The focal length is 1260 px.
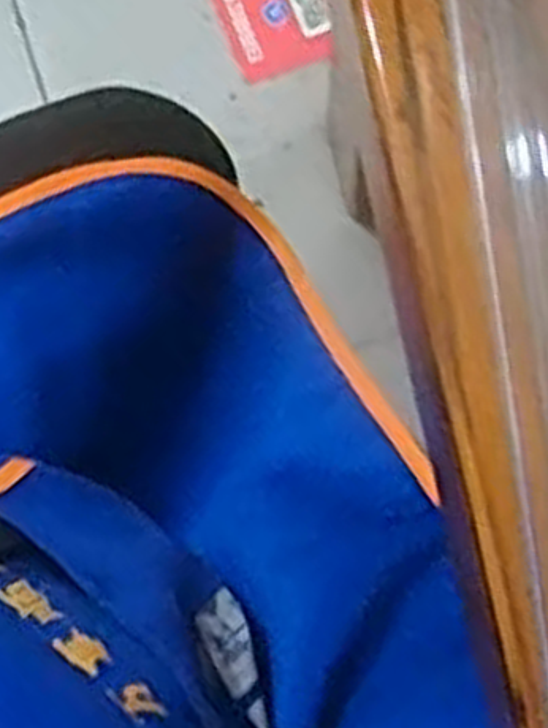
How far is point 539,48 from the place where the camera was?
0.36m

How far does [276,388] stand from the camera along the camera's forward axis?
643mm

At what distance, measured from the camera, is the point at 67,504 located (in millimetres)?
519

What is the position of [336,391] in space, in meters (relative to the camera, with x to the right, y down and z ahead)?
(0.032, 0.014, 0.645)

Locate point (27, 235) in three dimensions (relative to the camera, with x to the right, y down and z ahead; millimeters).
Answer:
(-111, -59, 572)

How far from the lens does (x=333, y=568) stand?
588 millimetres

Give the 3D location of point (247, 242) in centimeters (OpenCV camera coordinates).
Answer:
(-1.3, -6.2, 64.1)

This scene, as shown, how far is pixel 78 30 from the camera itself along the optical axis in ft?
3.98

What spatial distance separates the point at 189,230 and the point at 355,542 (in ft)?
0.56

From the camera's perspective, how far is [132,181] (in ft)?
1.99

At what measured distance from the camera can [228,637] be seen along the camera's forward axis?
52.4cm

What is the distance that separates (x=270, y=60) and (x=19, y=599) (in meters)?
0.85

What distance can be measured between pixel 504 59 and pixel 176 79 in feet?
2.90

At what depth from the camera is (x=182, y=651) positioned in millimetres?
479

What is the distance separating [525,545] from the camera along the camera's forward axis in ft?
1.15
